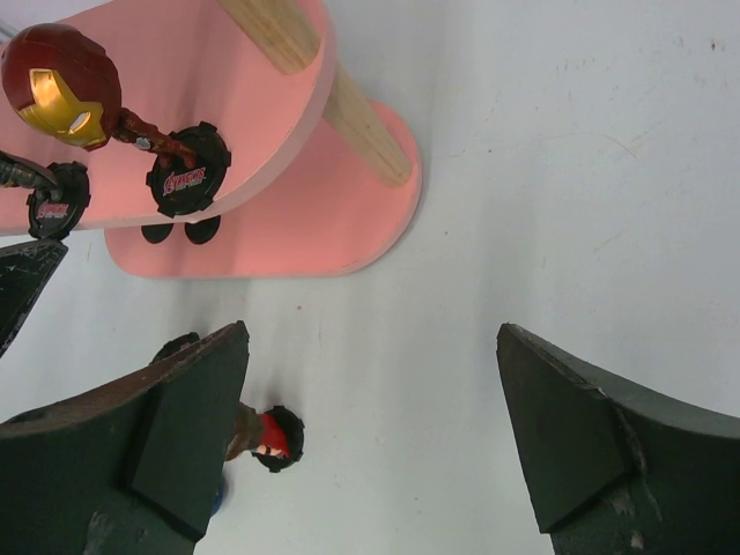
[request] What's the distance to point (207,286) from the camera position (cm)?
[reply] Approx. 49.5 cm
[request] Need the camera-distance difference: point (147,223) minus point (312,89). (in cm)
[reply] Approx. 4.3 cm
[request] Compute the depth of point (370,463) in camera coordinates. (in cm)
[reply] Approx. 38.2 cm
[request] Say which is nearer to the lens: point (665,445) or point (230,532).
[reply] Point (665,445)
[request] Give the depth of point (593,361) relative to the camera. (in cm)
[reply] Approx. 33.4 cm
